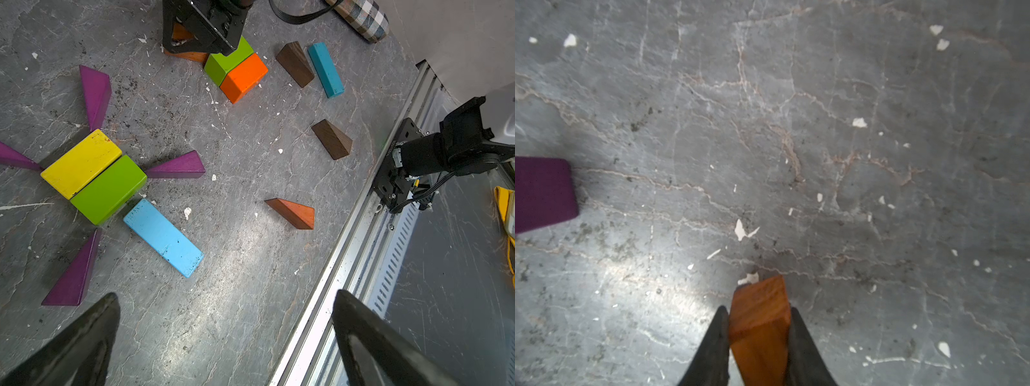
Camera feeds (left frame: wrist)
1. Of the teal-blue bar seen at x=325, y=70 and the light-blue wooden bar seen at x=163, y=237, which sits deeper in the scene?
The teal-blue bar
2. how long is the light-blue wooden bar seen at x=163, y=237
Roughly 8.6 cm
